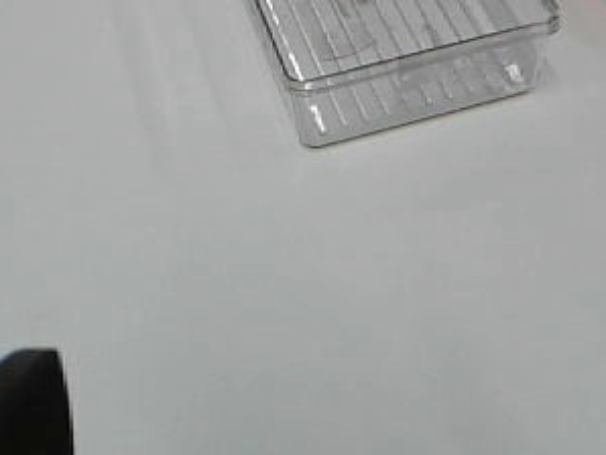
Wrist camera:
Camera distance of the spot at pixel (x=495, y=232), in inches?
Estimated at 17.3 in.
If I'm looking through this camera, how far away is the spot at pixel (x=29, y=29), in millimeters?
Depth: 538 mm.
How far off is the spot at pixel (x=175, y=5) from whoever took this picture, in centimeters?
The camera is 54.4 cm from the spot at pixel (x=175, y=5).
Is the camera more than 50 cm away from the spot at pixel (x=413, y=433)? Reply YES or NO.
NO
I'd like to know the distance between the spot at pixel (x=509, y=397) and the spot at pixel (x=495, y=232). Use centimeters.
I'd say 7.9 cm.
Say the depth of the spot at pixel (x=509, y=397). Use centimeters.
Around 39.3 cm.
